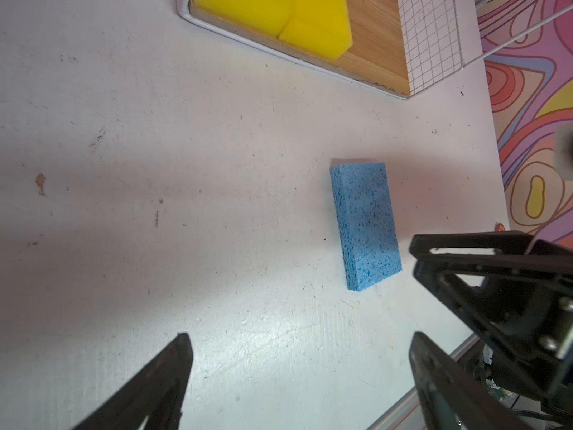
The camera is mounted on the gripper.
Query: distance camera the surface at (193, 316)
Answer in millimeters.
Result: ~169 millimeters
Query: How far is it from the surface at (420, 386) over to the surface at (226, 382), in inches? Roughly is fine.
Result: ~6 inches
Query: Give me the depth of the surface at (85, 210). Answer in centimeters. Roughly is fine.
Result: ~15 centimeters
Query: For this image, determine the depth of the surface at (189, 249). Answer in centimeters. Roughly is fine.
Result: ~17 centimeters
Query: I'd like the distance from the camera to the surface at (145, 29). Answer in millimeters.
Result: ~170 millimeters
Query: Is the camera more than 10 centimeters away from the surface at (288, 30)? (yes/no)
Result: Yes
